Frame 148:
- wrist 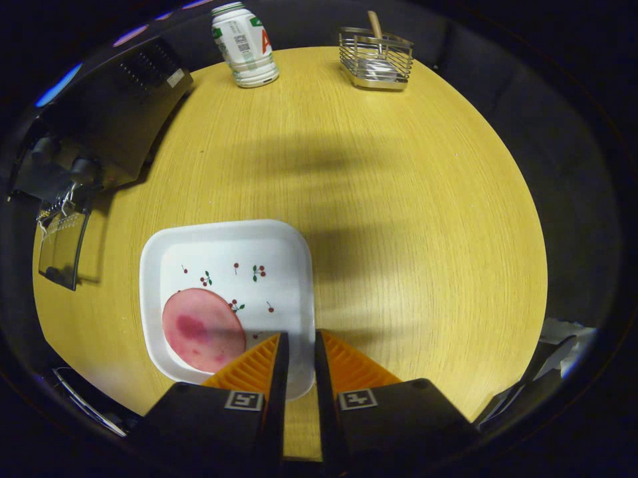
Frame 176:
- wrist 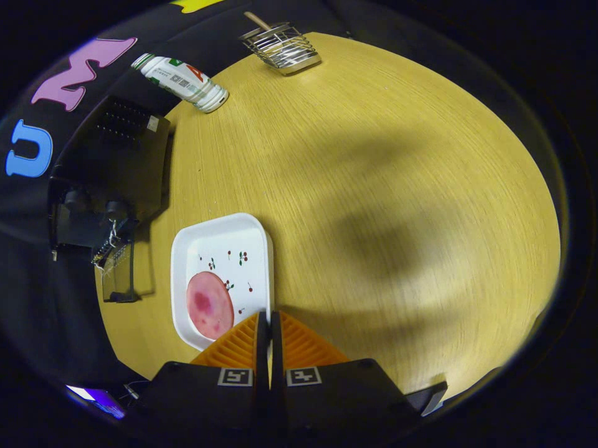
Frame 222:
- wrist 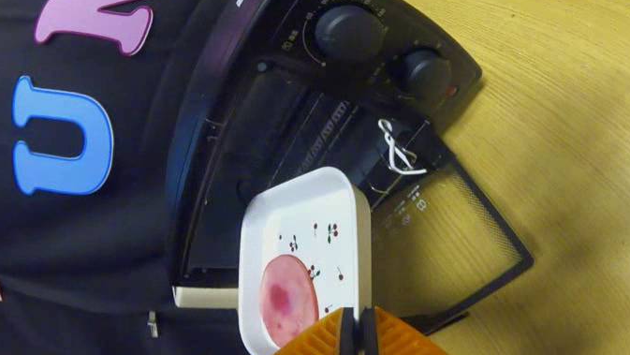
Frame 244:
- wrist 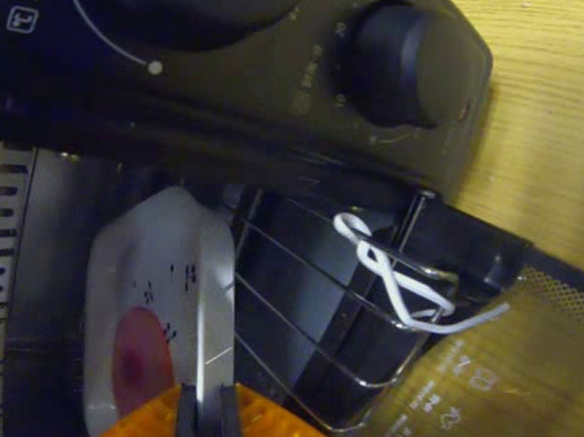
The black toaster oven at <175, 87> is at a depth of 7.7 cm.
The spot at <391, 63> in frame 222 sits 17.6 cm from the camera.
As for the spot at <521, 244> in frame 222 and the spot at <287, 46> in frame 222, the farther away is the spot at <521, 244> in frame 222.
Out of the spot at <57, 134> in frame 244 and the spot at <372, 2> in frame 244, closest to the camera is the spot at <57, 134> in frame 244.
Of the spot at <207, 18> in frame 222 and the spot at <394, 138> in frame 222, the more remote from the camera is the spot at <207, 18> in frame 222.
